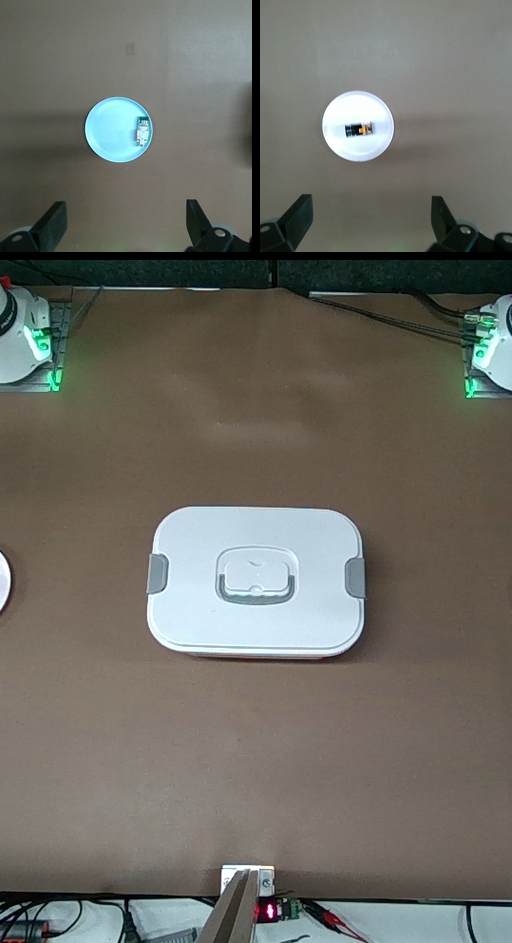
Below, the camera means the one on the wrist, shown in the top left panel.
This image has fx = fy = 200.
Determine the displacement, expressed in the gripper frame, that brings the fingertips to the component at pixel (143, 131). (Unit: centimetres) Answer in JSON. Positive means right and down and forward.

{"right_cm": 1.7, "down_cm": -1.9, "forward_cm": 37.9}

